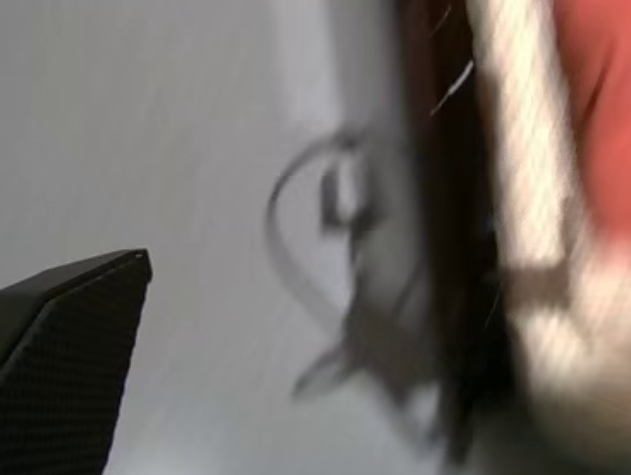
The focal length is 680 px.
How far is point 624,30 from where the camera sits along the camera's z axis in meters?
0.251

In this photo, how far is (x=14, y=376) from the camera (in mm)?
73

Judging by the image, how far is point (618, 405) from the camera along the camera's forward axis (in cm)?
19.6

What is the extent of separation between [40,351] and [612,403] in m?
0.171

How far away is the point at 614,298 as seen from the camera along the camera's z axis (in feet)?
0.806

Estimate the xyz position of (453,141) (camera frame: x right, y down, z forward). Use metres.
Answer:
(0.053, -0.037, 0.257)

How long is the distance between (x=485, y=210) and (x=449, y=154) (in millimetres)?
26

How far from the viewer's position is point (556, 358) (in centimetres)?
19.3

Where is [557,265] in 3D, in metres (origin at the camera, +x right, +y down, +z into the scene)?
(0.070, 0.008, 0.192)

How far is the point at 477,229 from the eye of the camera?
0.263 meters

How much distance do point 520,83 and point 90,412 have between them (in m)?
0.147

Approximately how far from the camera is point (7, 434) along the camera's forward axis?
7.2cm

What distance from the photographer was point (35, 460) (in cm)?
7.8

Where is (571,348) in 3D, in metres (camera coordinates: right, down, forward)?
(0.075, 0.032, 0.194)

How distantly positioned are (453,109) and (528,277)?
0.087 metres

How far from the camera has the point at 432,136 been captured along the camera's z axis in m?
0.260
